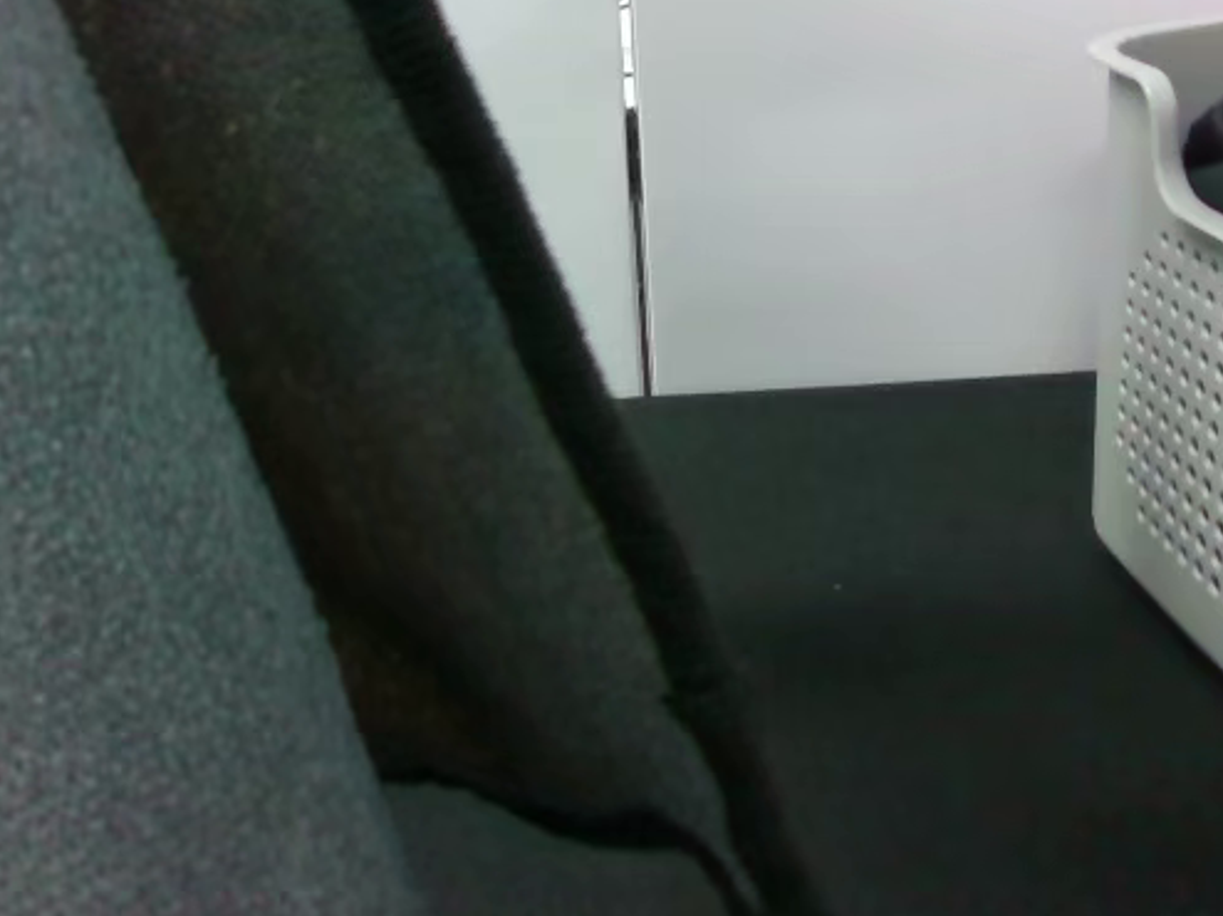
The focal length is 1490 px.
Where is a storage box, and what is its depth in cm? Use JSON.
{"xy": [1159, 328], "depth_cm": 49.3}
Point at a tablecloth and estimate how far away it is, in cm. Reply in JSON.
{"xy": [882, 528], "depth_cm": 59.2}
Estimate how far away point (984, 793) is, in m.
0.444
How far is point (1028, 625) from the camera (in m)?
0.526
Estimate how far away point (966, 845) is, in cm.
42.4
